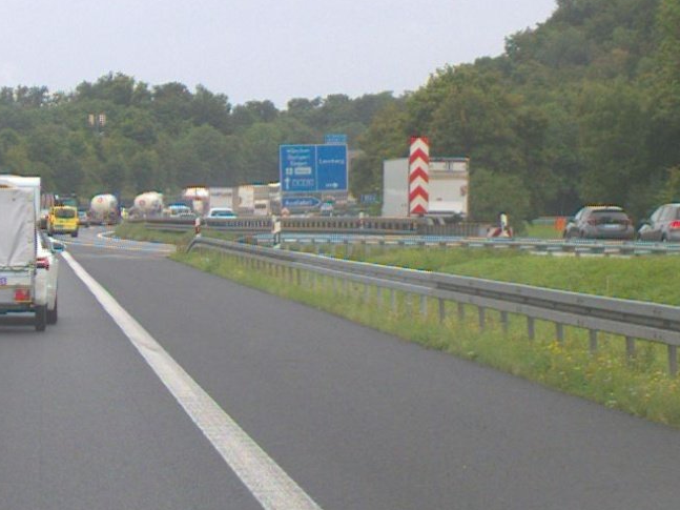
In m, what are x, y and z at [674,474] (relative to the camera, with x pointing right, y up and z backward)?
(1.91, -1.25, -20.85)

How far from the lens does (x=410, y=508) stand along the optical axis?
18.2 metres

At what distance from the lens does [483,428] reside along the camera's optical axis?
2508cm

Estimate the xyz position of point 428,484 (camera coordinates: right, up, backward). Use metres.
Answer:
(0.48, -1.25, -19.86)

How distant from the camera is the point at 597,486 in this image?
20.0 meters

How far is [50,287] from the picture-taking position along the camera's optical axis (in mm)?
43699

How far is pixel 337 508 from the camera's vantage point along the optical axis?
18.2m

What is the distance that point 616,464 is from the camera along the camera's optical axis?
21630 millimetres

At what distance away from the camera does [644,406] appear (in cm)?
2823

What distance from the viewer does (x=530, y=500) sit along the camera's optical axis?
18987 mm

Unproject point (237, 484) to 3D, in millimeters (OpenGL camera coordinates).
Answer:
(-562, -1240, -19647)

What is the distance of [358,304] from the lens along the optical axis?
5684 cm
